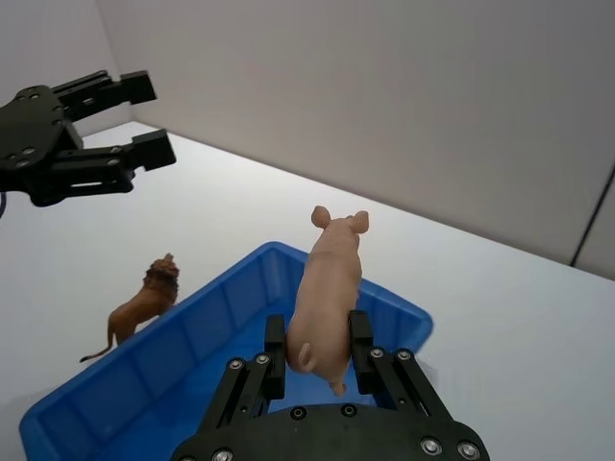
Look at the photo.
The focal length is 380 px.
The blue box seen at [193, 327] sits 32.7cm from the camera.
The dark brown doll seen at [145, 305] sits 35.4cm from the camera.
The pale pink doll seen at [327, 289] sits 17.2cm from the camera.
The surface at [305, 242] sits 49.5cm from the camera.
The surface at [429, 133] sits 46.9cm from the camera.
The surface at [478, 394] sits 31.4cm from the camera.
